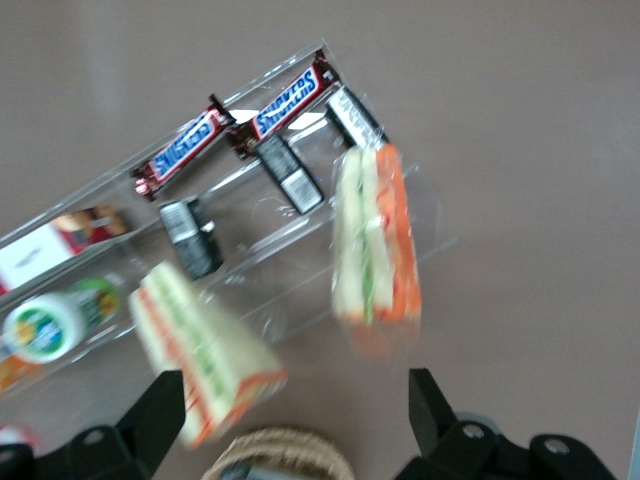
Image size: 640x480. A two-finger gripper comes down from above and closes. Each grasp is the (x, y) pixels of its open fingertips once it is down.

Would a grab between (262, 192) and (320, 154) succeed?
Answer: Yes

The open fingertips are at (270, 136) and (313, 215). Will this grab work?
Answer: No

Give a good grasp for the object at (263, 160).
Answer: [[269, 192], [315, 158]]

